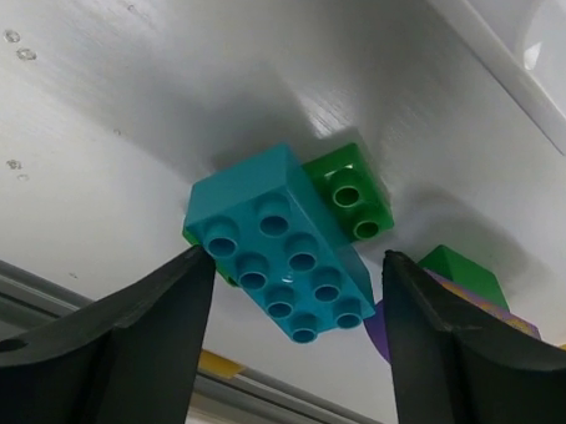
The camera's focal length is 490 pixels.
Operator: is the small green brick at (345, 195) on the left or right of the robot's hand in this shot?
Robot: Right
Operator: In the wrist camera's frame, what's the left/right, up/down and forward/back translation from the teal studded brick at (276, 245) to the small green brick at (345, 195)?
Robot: Right by 2 cm; up by 1 cm; forward by 2 cm
